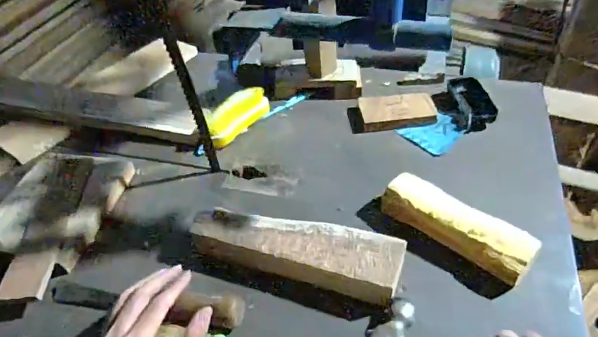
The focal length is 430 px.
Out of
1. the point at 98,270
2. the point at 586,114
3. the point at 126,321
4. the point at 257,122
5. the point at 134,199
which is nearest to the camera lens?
the point at 126,321

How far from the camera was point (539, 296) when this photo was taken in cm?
54.8

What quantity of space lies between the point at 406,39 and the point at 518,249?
0.822 ft

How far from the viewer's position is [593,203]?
1428mm

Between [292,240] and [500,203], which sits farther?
[500,203]

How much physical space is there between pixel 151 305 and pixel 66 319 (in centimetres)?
16.6

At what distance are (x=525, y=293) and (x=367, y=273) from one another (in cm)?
27.5

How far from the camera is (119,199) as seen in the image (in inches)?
23.51

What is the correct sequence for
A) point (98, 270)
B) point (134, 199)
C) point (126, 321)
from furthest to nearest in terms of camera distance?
point (134, 199), point (98, 270), point (126, 321)

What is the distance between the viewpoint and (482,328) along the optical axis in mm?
689

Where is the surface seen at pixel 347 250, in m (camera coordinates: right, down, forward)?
(0.054, 0.090, 0.477)

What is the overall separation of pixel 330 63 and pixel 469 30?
6.021 feet

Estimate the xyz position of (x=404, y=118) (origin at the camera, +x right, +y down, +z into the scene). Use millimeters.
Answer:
(164, -78, 674)

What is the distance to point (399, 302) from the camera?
1.454ft

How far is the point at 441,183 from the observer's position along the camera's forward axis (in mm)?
608

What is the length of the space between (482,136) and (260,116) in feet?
1.132

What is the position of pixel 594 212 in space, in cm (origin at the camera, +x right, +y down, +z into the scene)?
(98.7, 14.7, 144.2)

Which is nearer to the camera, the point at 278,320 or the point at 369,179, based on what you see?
the point at 278,320

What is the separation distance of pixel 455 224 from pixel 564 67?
985 millimetres

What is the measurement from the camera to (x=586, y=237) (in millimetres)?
1463

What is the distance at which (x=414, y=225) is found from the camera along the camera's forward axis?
1.691ft

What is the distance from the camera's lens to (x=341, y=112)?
71.7cm

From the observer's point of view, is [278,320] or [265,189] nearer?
[278,320]
